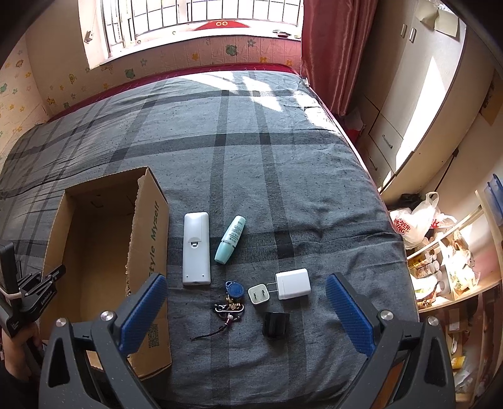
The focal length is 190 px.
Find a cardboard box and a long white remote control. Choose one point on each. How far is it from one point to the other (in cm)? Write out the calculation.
Cardboard box: pixel (109, 233), depth ≈ 32.7 cm
Long white remote control: pixel (196, 225), depth ≈ 33.2 cm
Gap across the image ≈ 19.9 cm
Depth gap = 33.2 - 32.7 = 0.5 cm
Straight-line distance = √(gap across the image² + depth gap²) = √(19.9² + 0.5²) = 19.9 cm
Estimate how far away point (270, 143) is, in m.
0.467
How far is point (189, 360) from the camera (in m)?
0.223
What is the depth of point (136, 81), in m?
0.867
